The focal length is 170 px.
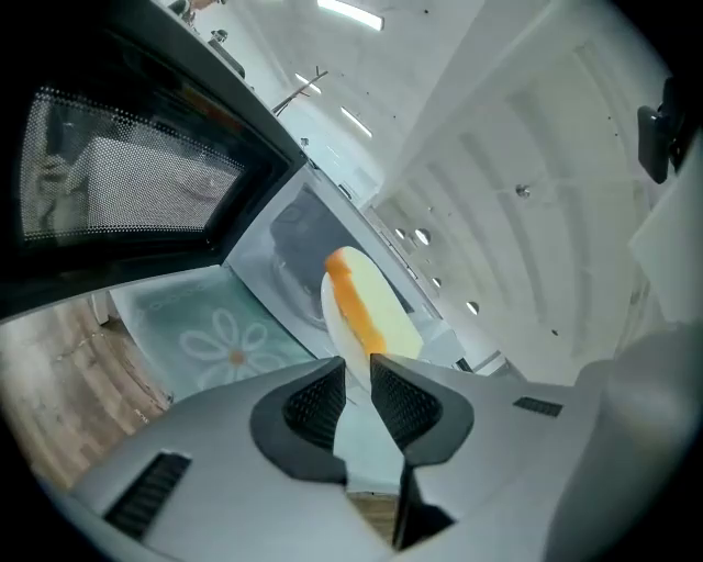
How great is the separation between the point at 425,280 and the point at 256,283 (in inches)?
266.10

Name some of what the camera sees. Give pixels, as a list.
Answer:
- food (368,312)
- plate (338,319)

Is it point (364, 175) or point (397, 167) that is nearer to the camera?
point (397, 167)

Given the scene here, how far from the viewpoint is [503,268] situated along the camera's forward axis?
132.12 inches

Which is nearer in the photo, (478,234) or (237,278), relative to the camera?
(237,278)

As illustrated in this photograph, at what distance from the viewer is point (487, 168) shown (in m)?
2.12

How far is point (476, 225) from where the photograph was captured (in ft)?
11.03

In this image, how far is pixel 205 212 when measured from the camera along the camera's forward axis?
6.41 inches

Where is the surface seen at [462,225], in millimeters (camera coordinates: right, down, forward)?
(2824, -1375, 3751)

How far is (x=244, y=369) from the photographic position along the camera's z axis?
0.652 ft

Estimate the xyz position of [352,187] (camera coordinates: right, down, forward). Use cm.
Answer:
(-5.6, -267.2, 448.7)

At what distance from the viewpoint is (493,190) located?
2.32 meters

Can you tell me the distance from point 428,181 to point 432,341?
180.92 inches

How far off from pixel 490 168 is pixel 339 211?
349.6 centimetres

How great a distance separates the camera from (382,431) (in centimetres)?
31.0

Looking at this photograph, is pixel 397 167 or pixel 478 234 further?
pixel 478 234

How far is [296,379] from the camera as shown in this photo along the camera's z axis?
0.08 m

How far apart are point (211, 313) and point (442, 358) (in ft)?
1.26
